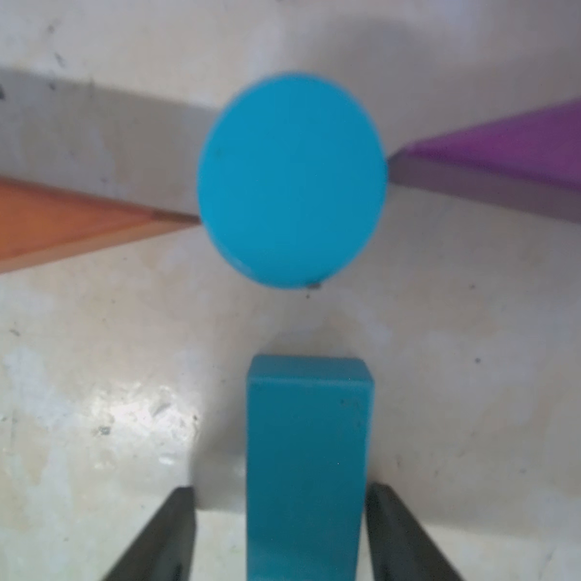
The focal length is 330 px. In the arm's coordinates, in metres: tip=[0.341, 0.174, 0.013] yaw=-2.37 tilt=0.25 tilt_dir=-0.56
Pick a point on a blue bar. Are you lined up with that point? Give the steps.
Blue bar: at (308, 453)
Spot straight below the gripper: (286, 494)
Offset right in the picture ~ 0.006 m
Offset up in the picture ~ 0.022 m
Picture right, in the arm's axes = (cos(yaw), sin(yaw)) = (cos(-2.37), sin(-2.37)) = (-0.717, -0.697)
Picture up, in the arm's axes = (-sin(yaw), cos(yaw)) = (0.697, -0.717)
Move = offset right * picture right + offset up * picture up = 0.006 * (-0.717, -0.697) + 0.022 * (0.697, -0.717) = (0.011, -0.020) m
Goal = tip + move = (0.341, 0.174) + (0.011, -0.020) = (0.352, 0.154) m
Distance to move = sqrt(0.011**2 + (-0.020)**2) = 0.023 m
Lined up (within 0.02 m)? 0.023 >= 0.02, so no
